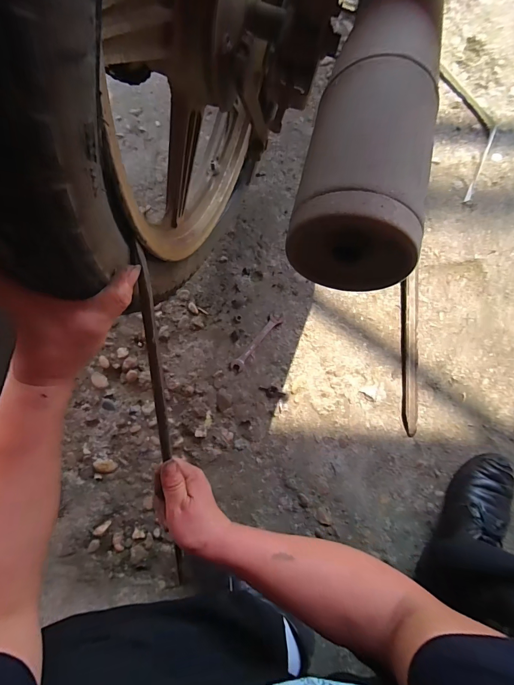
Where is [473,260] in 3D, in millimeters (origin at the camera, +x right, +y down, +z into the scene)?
(428, -162, 655)

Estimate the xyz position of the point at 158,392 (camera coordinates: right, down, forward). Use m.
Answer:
(-0.099, 0.050, 0.333)

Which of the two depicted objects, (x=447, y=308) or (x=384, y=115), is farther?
(x=447, y=308)

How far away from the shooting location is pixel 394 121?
0.693 ft

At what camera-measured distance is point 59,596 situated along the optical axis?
56.7 centimetres

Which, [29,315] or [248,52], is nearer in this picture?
[29,315]

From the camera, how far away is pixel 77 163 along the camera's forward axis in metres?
0.156

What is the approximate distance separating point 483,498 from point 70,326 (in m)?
0.677

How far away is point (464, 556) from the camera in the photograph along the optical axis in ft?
1.583

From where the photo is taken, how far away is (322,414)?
0.623 metres

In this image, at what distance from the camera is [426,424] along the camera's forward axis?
626 millimetres

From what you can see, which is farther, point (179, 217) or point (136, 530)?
point (136, 530)

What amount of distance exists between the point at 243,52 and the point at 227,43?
0.017 m

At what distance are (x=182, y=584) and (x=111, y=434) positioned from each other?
0.295 m

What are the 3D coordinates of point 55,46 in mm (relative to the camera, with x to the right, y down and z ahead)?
(-73, -108, 120)

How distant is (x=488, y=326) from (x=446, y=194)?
277 millimetres

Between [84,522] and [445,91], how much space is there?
109.7 centimetres

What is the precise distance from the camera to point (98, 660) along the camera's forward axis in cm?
28.3

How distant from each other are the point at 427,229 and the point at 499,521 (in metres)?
0.539

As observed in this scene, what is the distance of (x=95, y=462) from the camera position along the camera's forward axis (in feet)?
1.969

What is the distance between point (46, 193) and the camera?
0.158 meters

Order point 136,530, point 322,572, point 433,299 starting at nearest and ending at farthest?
point 322,572, point 136,530, point 433,299

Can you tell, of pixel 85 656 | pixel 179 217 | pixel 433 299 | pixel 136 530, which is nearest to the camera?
pixel 85 656
